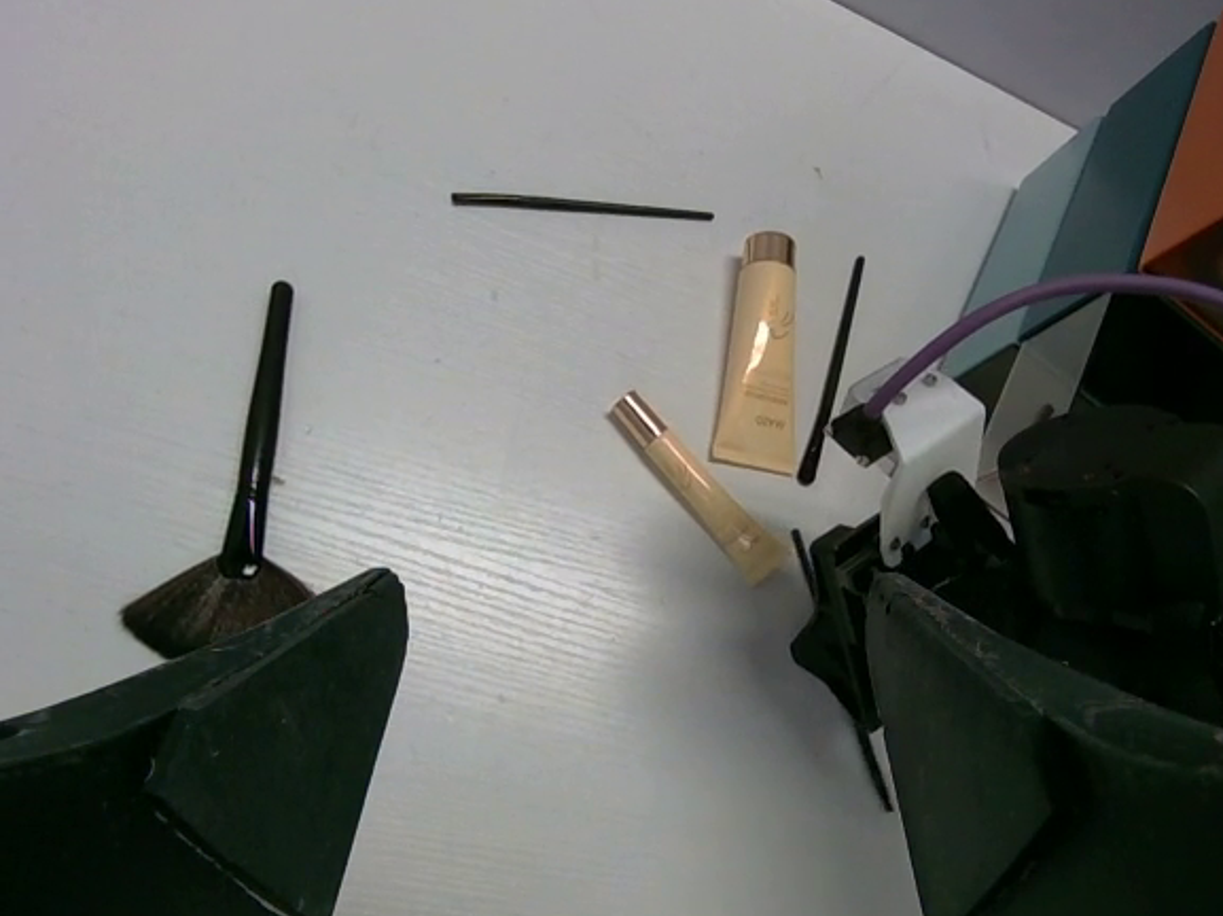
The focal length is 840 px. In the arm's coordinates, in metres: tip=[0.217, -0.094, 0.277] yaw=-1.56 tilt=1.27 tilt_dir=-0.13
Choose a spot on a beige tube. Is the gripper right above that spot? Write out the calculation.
Beige tube: at (755, 552)
Going straight down, the gripper lands at: (426, 720)
Offset right in the picture ≈ 0.165 m
Offset up in the picture ≈ 0.094 m
Picture right, in the arm's axes = (cos(yaw), sin(yaw)) = (cos(-1.56), sin(-1.56)) = (0.011, -1.000)
Picture up, in the arm's axes = (-sin(yaw), cos(yaw)) = (1.000, 0.011)
Move = offset right · picture right + offset up · picture up = 0.165 · (0.011, -1.000) + 0.094 · (1.000, 0.011) = (0.096, -0.164) m
Goal = tip + move = (0.217, -0.094) + (0.096, -0.164) = (0.313, -0.258) m
Distance to move = √(0.096² + (-0.164)²) = 0.190 m
Lined up (within 0.02 m)? 0.190 ≥ 0.02, so no
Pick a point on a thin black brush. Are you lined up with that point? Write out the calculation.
Thin black brush: at (238, 590)
Going straight down, the gripper lands at: (426, 720)
Offset right in the picture ≈ -0.087 m
Offset up in the picture ≈ 0.052 m
Picture right, in the arm's axes = (cos(yaw), sin(yaw)) = (cos(-1.56), sin(-1.56)) = (0.011, -1.000)
Picture up, in the arm's axes = (-sin(yaw), cos(yaw)) = (1.000, 0.011)
Move = offset right · picture right + offset up · picture up = -0.087 · (0.011, -1.000) + 0.052 · (1.000, 0.011) = (0.051, 0.088) m
Goal = tip + move = (0.217, -0.094) + (0.051, 0.088) = (0.268, -0.006) m
Distance to move = √(0.051² + 0.088²) = 0.102 m
Lined up (within 0.02 m)? 0.102 ≥ 0.02, so no
